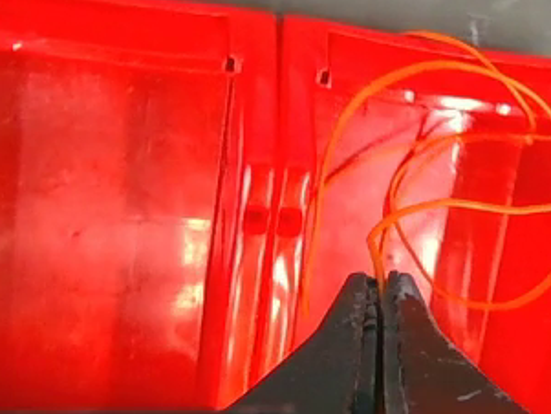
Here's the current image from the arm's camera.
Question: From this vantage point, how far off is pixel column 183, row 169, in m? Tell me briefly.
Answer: The range from the camera to pixel column 183, row 169 is 0.273 metres.

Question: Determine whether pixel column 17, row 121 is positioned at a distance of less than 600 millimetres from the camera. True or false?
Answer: True.

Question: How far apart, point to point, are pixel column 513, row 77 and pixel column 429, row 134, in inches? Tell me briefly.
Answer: From pixel column 513, row 77 to pixel column 429, row 134 it is 1.9 inches.

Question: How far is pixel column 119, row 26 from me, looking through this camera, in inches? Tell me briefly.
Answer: From the viewpoint of this photo, pixel column 119, row 26 is 8.7 inches away.

